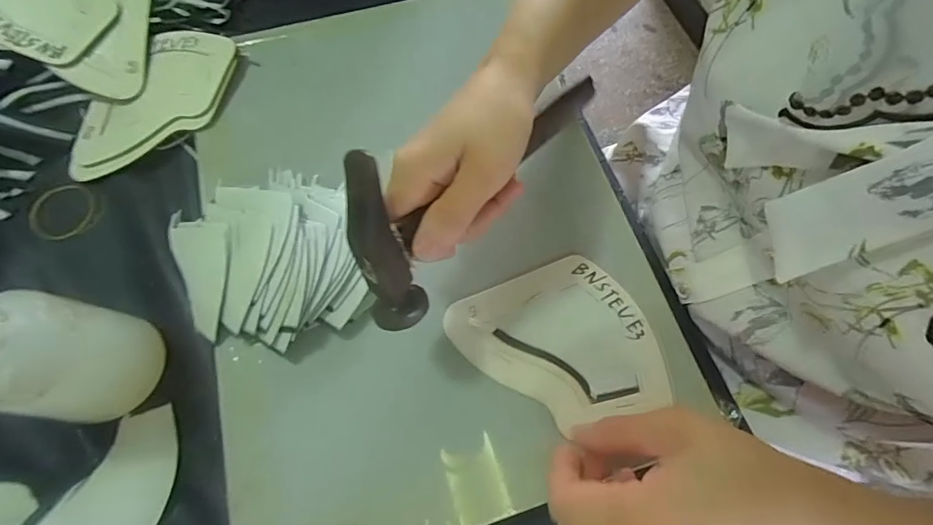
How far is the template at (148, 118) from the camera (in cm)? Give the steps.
Opposite edges: (222, 35), (84, 181)
Actual span ~ 15.9 cm
Apparent span = sqrt((222 - 84)**2 + (181 - 35)**2) = 201 px
Focal length ~ 470 px
Depth = focal length * actual span / apparent span = 470 * 15.9 / 201 = 37.2 cm
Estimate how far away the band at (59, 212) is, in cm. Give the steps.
Opposite edges: (27, 212), (100, 212)
Actual span ~ 5.4 cm
Apparent span = 100 - 27 = 73 px
Depth = focal length * actual span / apparent span = 470 * 5.4 / 73 = 34.8 cm
